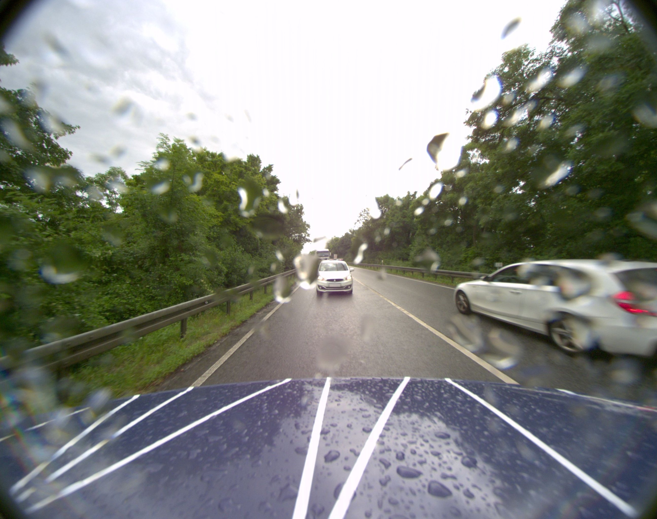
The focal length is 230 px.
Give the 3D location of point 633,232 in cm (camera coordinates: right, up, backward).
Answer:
(1006, 99, -764)

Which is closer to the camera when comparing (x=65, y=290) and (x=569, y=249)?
(x=65, y=290)

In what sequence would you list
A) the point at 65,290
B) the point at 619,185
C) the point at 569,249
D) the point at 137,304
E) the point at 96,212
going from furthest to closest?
1. the point at 96,212
2. the point at 569,249
3. the point at 619,185
4. the point at 137,304
5. the point at 65,290

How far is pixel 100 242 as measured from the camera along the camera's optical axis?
6.11m

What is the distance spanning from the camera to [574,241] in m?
9.47

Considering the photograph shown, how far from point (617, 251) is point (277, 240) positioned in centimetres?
2032

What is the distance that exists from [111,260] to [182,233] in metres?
2.66

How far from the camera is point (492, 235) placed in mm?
17464

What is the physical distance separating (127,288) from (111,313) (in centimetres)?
99

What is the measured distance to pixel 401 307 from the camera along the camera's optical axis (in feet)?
25.2

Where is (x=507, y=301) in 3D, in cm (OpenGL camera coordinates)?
(347, -76, -450)

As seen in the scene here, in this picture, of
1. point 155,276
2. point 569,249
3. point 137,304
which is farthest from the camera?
point 569,249

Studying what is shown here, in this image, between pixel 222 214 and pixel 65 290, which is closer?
pixel 65 290

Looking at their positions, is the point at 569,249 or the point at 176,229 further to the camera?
the point at 569,249

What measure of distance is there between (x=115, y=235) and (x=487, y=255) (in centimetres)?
1902

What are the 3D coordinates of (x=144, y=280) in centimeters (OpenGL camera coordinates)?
(-510, -50, -635)

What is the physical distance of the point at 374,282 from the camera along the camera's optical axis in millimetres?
15396

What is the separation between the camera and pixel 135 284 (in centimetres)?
598

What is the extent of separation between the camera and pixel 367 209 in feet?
147

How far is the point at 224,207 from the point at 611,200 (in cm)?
1606

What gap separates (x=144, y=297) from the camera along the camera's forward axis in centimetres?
583

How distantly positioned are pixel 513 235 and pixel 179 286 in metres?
16.8

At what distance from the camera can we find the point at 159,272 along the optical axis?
6265 mm
